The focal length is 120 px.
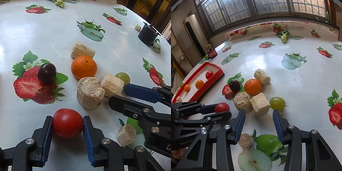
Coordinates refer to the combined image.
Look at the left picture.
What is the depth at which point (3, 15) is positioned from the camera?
216 mm

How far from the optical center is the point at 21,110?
0.385 feet

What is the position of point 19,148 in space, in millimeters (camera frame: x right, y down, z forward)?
(-43, 43, 61)

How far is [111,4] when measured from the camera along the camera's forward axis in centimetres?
53.7

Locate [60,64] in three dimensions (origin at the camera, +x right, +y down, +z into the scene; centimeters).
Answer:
(-3.8, -3.2, 17.4)

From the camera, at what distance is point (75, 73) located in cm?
15.5

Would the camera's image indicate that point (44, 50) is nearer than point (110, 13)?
Yes

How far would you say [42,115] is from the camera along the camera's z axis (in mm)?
124

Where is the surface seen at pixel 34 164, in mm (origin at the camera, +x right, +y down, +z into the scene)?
(-32, 54, 59)

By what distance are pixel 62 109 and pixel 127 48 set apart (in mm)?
239

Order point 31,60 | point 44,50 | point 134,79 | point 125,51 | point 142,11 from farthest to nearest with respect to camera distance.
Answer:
point 142,11, point 125,51, point 134,79, point 44,50, point 31,60

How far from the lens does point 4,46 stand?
16.0 cm

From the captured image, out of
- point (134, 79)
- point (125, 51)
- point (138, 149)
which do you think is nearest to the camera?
point (138, 149)

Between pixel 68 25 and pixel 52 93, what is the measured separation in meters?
0.187

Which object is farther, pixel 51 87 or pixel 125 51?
pixel 125 51

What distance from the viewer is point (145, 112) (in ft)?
0.318

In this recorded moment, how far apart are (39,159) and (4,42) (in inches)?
8.01

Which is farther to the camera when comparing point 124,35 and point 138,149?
point 124,35

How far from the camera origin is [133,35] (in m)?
0.355

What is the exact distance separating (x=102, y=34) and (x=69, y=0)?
0.908ft

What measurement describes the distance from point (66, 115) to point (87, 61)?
78 mm

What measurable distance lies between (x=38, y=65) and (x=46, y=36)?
0.264 feet

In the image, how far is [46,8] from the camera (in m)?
0.283
